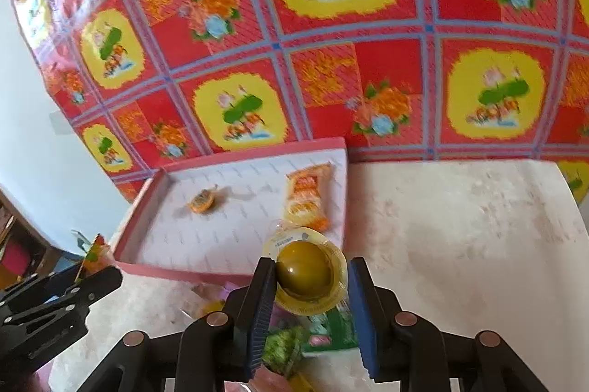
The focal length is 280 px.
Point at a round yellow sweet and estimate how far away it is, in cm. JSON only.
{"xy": [304, 269], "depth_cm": 11.6}
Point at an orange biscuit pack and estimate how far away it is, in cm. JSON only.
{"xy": [304, 202], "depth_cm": 27.7}
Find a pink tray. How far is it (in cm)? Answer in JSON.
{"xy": [164, 240], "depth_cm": 31.9}
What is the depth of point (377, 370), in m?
0.065
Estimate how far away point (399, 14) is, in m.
0.206
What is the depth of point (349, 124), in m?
0.308
